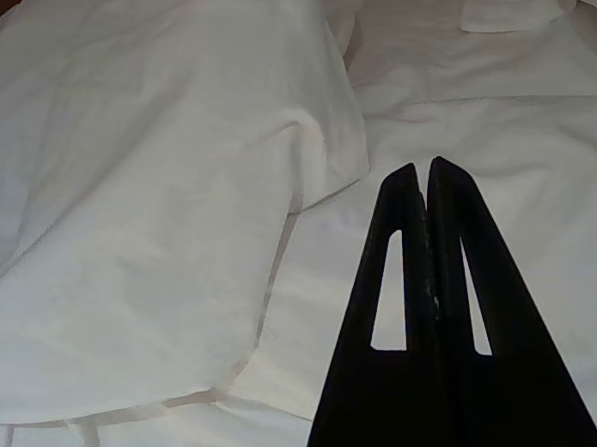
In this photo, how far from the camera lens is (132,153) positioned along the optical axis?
0.36 m

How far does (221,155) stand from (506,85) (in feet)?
0.84

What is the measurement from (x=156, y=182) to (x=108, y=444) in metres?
0.18

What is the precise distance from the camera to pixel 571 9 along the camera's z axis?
0.49 metres

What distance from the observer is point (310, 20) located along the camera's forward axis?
36.0 centimetres

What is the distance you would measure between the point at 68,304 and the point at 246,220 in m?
0.12

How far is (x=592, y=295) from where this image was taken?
345 mm

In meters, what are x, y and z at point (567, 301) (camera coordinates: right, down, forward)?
(0.177, 0.052, 0.349)

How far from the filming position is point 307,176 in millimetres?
391

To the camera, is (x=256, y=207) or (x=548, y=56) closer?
(x=256, y=207)

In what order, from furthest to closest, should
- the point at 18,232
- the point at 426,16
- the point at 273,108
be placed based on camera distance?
1. the point at 426,16
2. the point at 18,232
3. the point at 273,108

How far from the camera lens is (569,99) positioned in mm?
419

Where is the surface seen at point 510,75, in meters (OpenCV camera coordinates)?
(0.185, -0.129, 0.463)

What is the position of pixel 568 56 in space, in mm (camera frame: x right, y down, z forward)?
(237, -147, 460)

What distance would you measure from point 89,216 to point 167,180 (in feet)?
0.17

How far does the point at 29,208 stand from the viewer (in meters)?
0.41

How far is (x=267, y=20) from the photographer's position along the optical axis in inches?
13.91

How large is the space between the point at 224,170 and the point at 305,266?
3.65 inches

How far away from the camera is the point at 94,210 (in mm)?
367

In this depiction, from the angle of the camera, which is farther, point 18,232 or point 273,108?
point 18,232

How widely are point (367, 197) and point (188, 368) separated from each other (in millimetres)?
171

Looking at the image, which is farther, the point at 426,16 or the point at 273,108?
the point at 426,16

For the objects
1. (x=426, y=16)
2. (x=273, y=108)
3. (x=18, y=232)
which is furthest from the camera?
(x=426, y=16)
